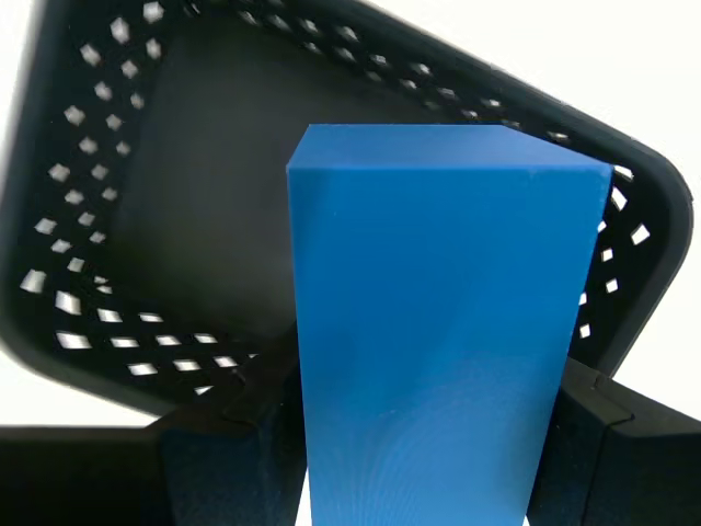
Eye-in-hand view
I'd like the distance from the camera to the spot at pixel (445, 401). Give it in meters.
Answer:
0.069 meters
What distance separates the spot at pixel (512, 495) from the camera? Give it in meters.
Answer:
0.078 meters
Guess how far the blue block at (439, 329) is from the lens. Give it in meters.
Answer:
0.064 meters
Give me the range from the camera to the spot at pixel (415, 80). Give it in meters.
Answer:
0.163 meters
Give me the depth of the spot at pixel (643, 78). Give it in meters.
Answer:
0.202 meters
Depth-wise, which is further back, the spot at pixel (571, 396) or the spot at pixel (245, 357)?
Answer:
The spot at pixel (245, 357)
